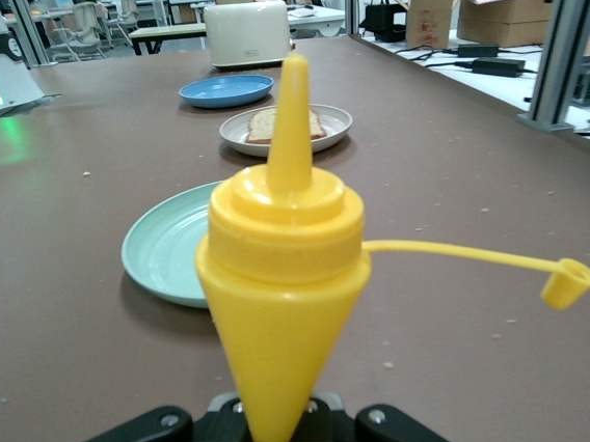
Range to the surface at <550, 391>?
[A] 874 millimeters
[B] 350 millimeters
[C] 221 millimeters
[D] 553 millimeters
[C] 221 millimeters
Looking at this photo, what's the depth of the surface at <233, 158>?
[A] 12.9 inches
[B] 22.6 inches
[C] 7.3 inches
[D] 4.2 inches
[B] 22.6 inches
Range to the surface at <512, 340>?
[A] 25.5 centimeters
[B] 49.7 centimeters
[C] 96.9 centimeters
[A] 25.5 centimeters
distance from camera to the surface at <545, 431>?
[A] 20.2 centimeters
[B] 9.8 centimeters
[A] 20.2 centimeters
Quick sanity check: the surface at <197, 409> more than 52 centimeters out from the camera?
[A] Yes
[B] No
[B] No
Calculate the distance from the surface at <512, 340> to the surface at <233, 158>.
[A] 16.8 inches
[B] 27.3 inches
[A] 16.8 inches
